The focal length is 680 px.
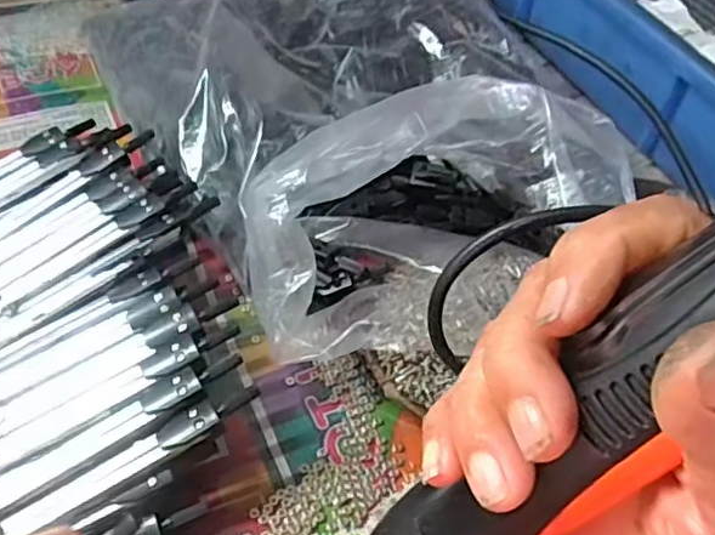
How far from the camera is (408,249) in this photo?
13.72 inches

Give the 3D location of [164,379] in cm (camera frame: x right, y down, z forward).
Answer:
(-7.5, 4.3, 26.0)

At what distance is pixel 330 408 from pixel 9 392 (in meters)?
0.134

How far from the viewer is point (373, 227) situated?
35.2 cm

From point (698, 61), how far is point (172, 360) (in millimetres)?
331

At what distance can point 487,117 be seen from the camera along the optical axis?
0.365 m

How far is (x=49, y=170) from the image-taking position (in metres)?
0.339

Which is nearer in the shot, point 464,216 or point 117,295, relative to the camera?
point 117,295

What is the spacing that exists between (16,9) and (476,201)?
0.363 metres

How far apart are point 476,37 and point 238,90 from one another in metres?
0.181

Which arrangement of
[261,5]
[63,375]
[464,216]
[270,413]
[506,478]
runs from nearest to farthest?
[506,478], [63,375], [270,413], [464,216], [261,5]

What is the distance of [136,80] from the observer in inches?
15.03

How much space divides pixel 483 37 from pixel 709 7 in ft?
0.943

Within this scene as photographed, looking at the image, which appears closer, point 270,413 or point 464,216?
point 270,413

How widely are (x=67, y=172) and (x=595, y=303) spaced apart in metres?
0.278

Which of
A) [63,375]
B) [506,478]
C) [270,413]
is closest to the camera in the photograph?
[506,478]

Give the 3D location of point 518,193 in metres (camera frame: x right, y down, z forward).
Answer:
(0.090, -0.041, 0.385)

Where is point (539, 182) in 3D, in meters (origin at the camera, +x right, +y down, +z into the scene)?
(0.100, -0.047, 0.379)

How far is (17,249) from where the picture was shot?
0.309 metres

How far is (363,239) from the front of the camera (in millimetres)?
351

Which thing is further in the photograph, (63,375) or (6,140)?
(6,140)

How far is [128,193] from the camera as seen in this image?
32.2 centimetres

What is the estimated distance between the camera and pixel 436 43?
43.6 centimetres
